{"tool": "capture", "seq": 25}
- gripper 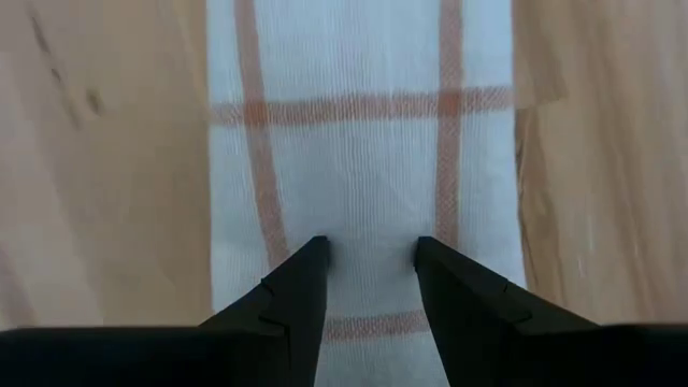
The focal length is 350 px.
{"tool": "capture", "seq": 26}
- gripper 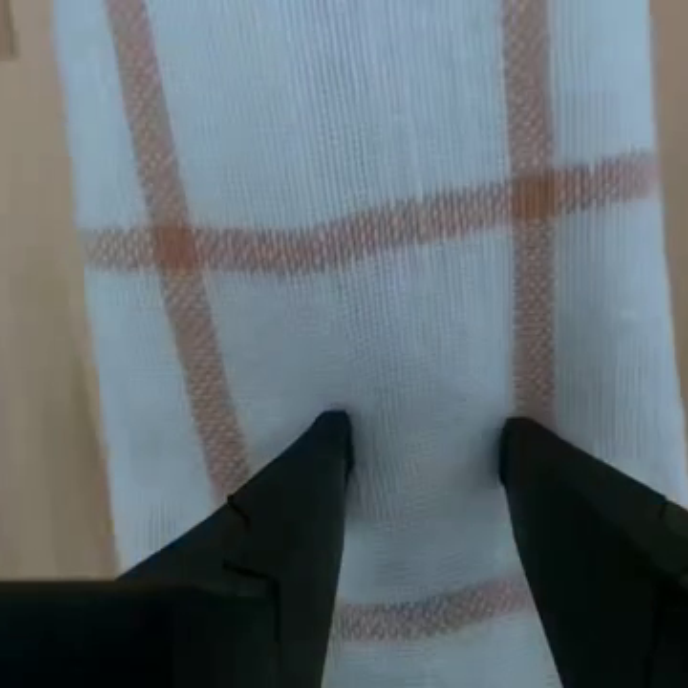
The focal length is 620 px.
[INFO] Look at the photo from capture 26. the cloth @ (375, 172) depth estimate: 10.4 centimetres
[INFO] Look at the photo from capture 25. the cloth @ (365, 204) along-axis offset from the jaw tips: 1.1 centimetres
